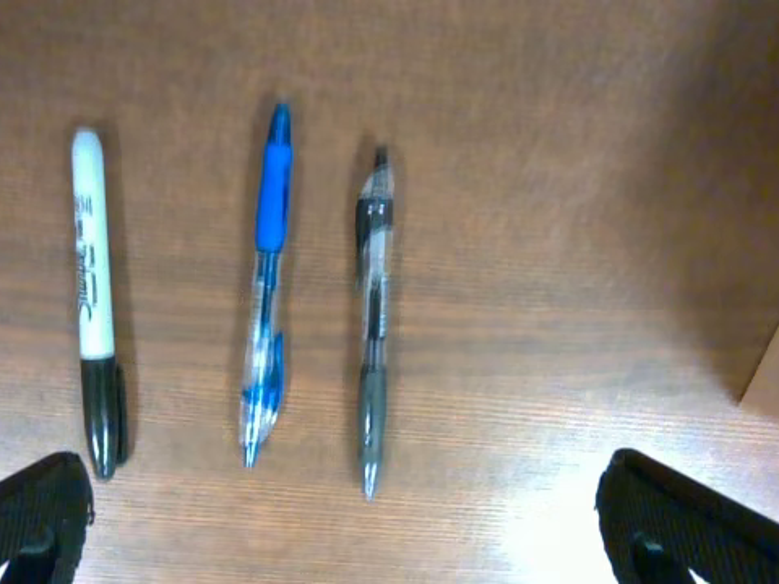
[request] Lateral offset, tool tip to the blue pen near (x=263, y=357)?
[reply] Roughly 0.035 m left for the blue pen.
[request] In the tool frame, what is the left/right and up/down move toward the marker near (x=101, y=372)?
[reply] Go 0.097 m left and 0.045 m down.
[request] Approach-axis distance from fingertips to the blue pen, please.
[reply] Approximately 0.109 m.
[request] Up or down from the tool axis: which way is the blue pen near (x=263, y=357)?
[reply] It's down.
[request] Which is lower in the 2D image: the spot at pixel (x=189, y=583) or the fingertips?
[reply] The spot at pixel (x=189, y=583) is lower in the 2D image.
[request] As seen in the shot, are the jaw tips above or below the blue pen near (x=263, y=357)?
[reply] The jaw tips appear below the blue pen near (x=263, y=357) in the shot.
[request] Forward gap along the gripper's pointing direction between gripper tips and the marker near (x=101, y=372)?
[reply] Approximately 0.098 m.
